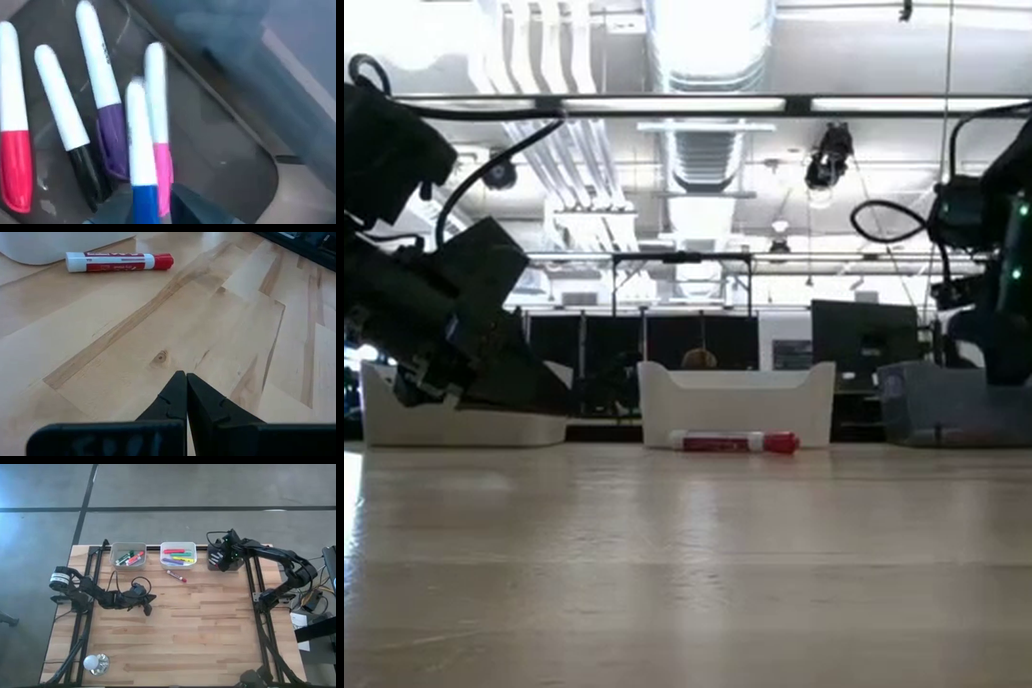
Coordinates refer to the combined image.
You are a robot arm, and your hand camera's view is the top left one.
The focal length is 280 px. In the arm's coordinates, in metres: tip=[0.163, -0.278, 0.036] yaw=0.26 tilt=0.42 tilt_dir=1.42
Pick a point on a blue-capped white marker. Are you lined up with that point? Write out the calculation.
Blue-capped white marker: at (141, 171)
Spot straight below the gripper: (155, 197)
Offset right in the image ≈ -0.004 m
Offset up in the image ≈ 0.010 m
Image right, in the arm's axes = (cos(yaw), sin(yaw)) = (cos(0.26), sin(0.26)) = (0.966, 0.257)
Image up, in the arm's axes = (-sin(yaw), cos(yaw)) = (-0.257, 0.966)
Move = offset right · image right + offset up · image up = -0.004 · (0.966, 0.257) + 0.010 · (-0.257, 0.966) = (-0.006, 0.009) m
Target = tip + move = (0.163, -0.278) + (-0.006, 0.009) = (0.157, -0.269) m
Length of the move = √((-0.006)² + 0.009²) = 0.011 m
Lined up (within 0.02 m)? 0.011 < 0.02, so yes
